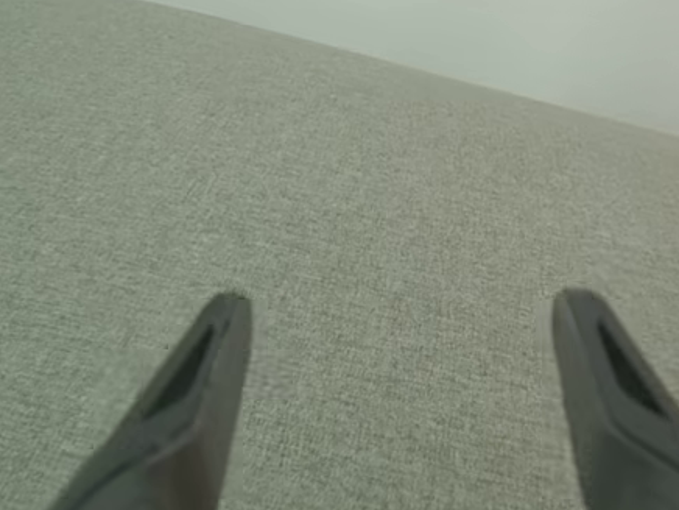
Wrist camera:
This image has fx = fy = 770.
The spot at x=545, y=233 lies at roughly 284 millimetres from the camera.
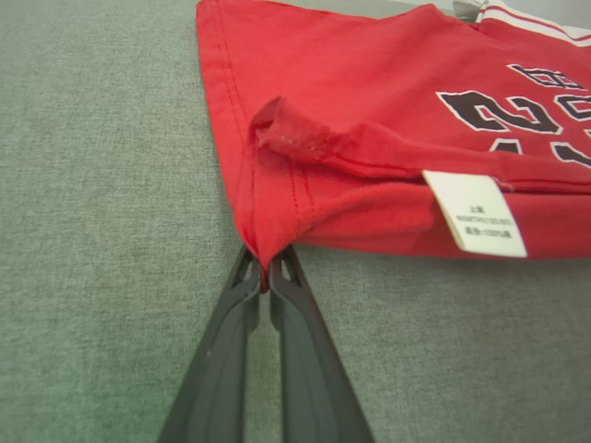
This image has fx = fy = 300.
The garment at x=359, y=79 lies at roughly 186 millimetres from the camera.
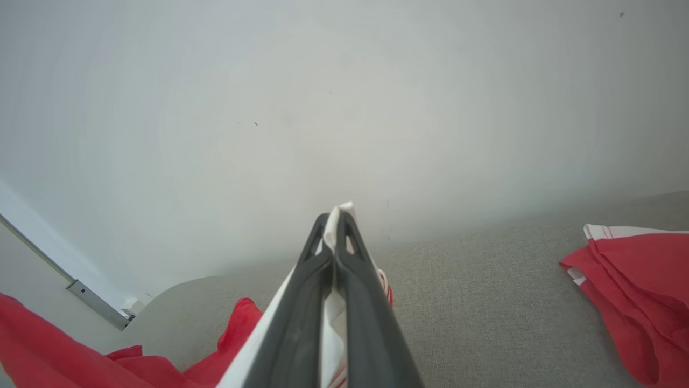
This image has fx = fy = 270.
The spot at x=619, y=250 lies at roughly 226 millimetres from the camera.
